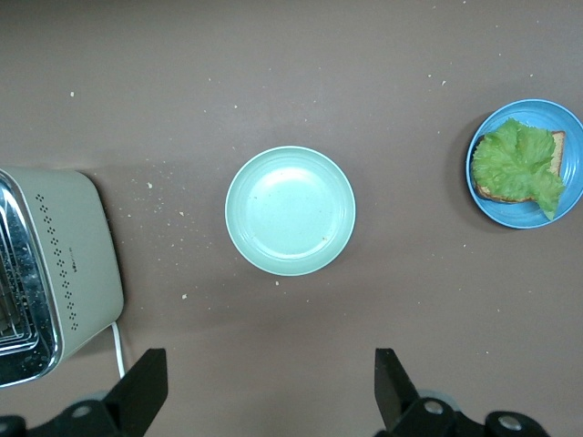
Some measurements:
Prompt: What's the camera's distance to the point at (399, 143)? Tell me briefly.
Response: 55.6 cm or so.

Prompt: Compared with the point at (523, 250), is the point at (158, 387) farther from the camera? True or false?
Response: False.

Prompt: The point at (282, 194): more than 100 cm from the lens or not? True or false?
Response: False.

Prompt: Could you estimate how far the point at (416, 136) is from the camera? Answer in a sentence.
Response: It's roughly 55.6 cm from the lens.

Prompt: Would the point at (25, 137) be more than 90 cm from the camera in this shot? True or false?
Response: False.

